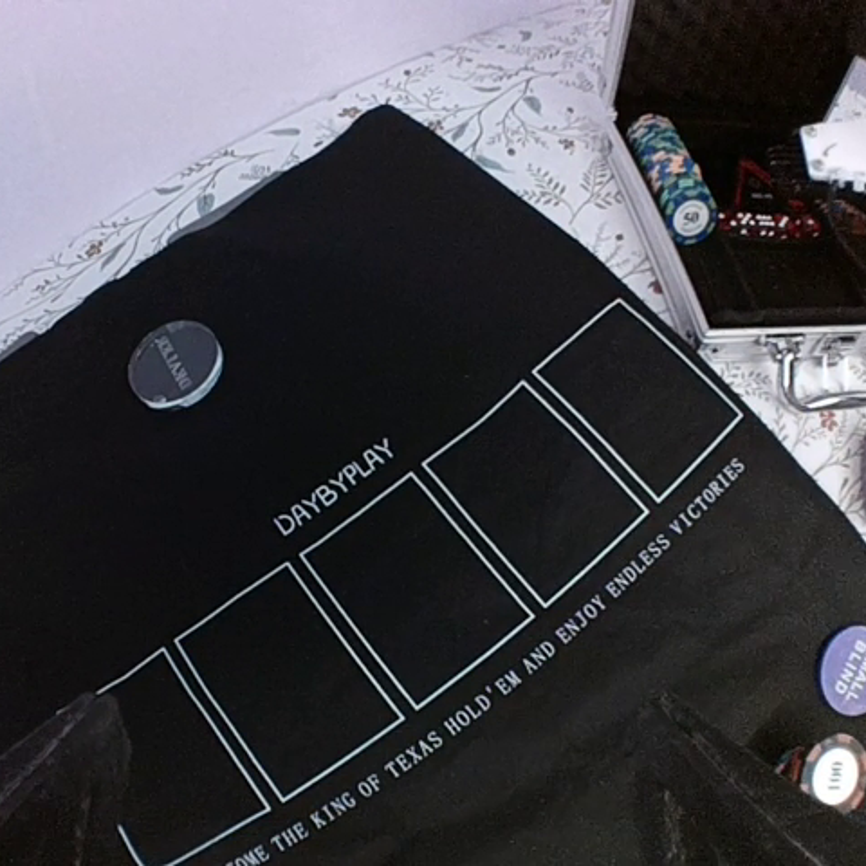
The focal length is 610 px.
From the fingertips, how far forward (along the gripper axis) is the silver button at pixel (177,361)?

27.7 cm.

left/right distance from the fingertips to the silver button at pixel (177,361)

Should be 12.1 cm to the left.

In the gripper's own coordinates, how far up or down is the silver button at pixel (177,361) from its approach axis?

You'd move 3.2 cm down.

